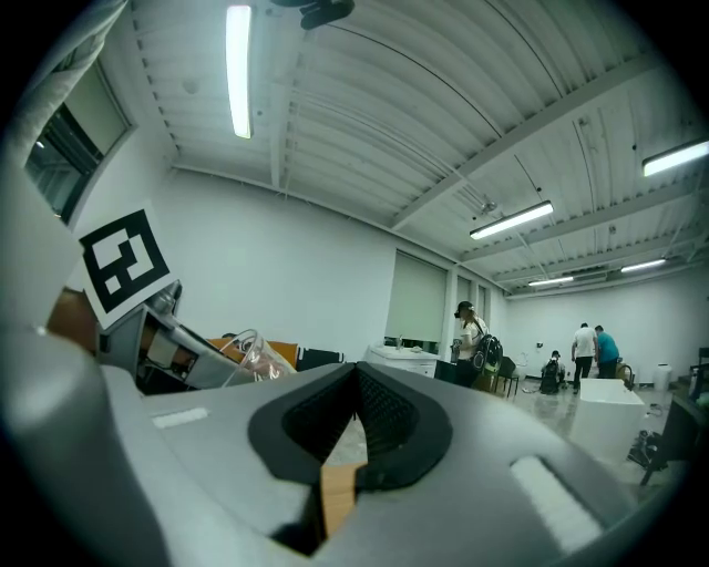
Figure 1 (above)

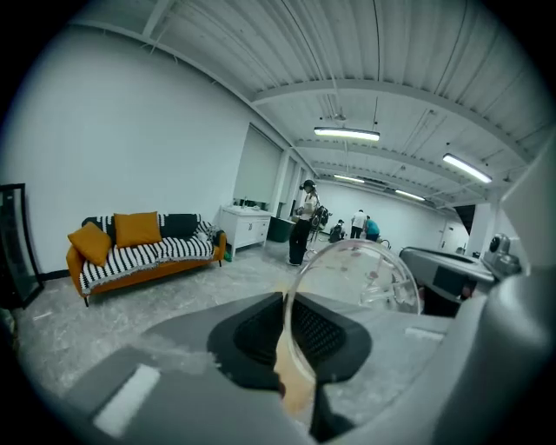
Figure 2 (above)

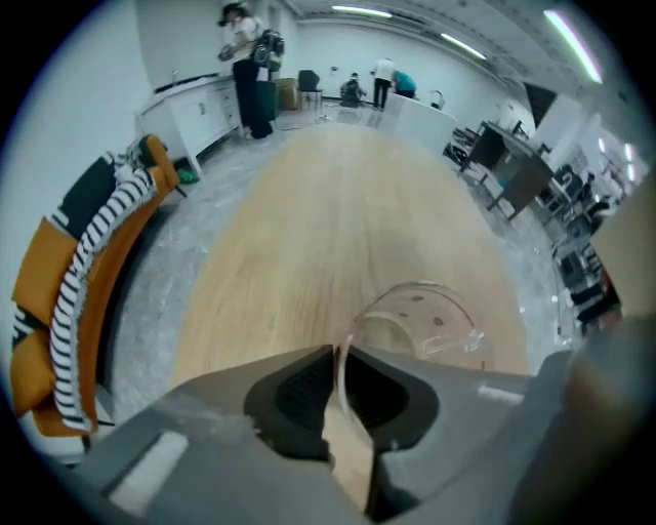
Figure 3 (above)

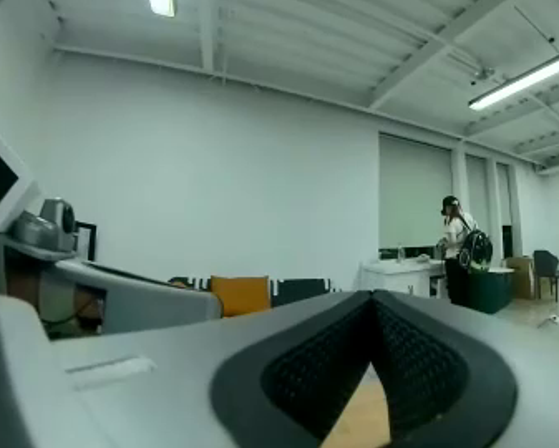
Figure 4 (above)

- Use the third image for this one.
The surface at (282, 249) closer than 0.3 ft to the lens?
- no
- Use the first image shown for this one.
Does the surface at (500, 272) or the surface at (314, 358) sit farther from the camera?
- The surface at (500, 272) is the more distant one.
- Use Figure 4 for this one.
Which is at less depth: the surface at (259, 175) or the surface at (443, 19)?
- It's the surface at (443, 19).
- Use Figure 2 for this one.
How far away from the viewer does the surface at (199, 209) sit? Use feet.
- I'd estimate 5.9 ft.
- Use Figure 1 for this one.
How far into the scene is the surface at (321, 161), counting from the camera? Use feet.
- Depth: 5.8 ft.
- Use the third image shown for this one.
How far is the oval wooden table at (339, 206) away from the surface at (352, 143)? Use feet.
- They're about 0.9 ft apart.
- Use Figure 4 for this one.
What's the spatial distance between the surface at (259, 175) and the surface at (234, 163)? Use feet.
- Close to 0.9 ft.
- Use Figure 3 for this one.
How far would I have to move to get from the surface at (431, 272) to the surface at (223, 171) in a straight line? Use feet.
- I get 5.0 ft.
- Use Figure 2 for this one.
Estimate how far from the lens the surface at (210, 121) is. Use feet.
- The surface at (210, 121) sits about 4.8 ft away.
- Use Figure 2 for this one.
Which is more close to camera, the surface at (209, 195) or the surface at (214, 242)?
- That's the surface at (214, 242).
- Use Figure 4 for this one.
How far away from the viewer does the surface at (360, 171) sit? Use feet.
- 9.2 ft from the camera.
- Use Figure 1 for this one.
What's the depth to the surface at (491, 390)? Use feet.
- 7.7 ft from the camera.
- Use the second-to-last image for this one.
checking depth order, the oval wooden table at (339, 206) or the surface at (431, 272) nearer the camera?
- The surface at (431, 272) is in front.
